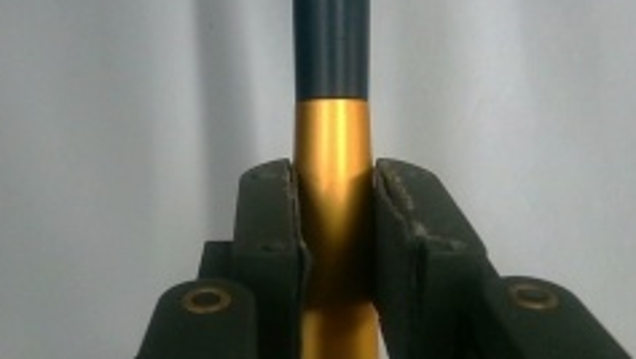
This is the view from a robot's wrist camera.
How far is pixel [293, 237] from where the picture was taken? It's about 3.0 in away.
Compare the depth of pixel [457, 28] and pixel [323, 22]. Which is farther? pixel [457, 28]
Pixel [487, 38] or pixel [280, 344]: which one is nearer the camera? The nearer one is pixel [280, 344].
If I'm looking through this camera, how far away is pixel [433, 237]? Around 2.9 in.
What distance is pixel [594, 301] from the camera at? It's roughly 6.2 in from the lens.
